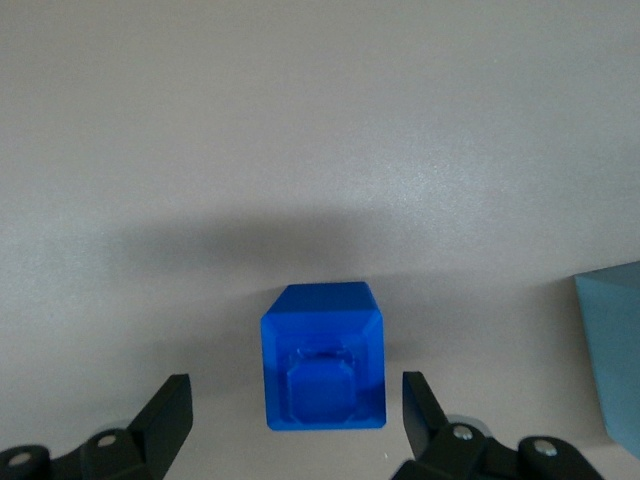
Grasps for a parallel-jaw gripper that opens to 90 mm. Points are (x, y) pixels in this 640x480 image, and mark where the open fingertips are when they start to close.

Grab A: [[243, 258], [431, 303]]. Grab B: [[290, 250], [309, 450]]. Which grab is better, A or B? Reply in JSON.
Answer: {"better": "B", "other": "slips"}

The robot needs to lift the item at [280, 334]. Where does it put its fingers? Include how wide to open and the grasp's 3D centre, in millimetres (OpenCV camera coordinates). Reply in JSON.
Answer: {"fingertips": [[246, 353], [403, 349]], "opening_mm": 66, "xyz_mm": [0, 47, 162]}

